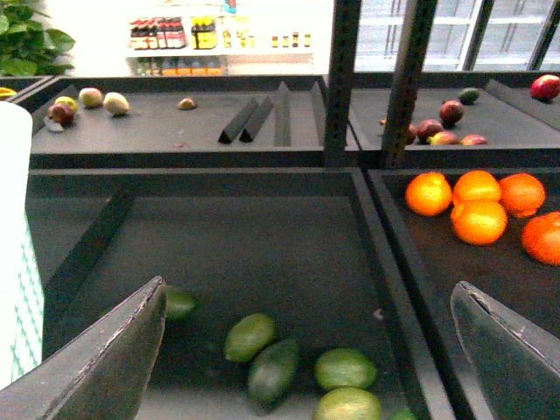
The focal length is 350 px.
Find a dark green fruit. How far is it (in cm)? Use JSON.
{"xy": [273, 367], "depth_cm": 45.6}
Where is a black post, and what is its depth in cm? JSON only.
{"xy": [343, 92], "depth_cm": 75.9}
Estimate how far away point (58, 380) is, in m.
0.06
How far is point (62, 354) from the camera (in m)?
0.07
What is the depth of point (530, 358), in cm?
7.3
